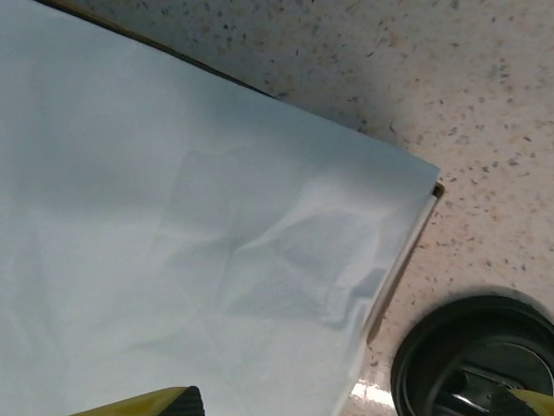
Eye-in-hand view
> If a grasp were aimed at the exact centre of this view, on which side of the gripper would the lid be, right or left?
Right
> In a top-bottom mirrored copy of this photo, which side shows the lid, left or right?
Right
